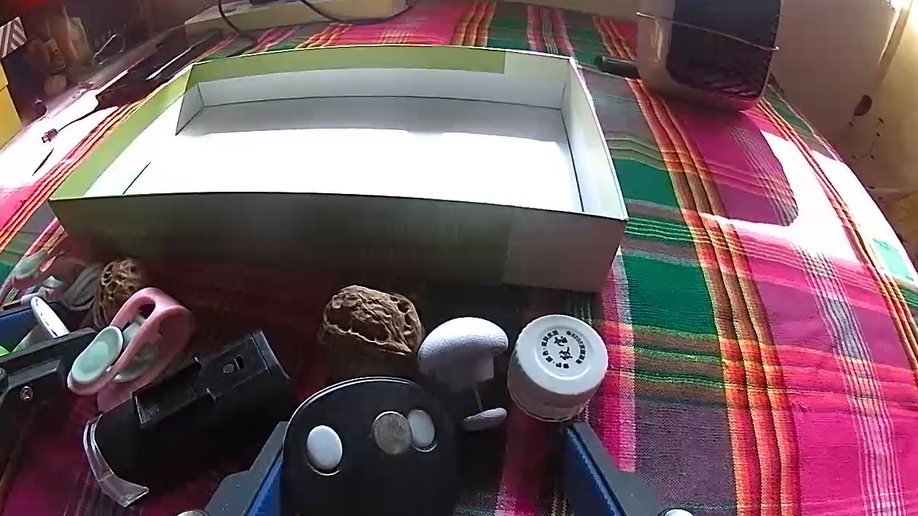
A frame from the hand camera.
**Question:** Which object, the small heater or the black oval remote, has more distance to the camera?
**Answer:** The small heater.

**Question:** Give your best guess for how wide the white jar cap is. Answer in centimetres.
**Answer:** 2.6 cm.

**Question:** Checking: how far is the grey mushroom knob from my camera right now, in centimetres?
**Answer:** 11.8 cm.

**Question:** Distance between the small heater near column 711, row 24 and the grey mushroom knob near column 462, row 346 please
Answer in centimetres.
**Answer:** 29.5 cm.

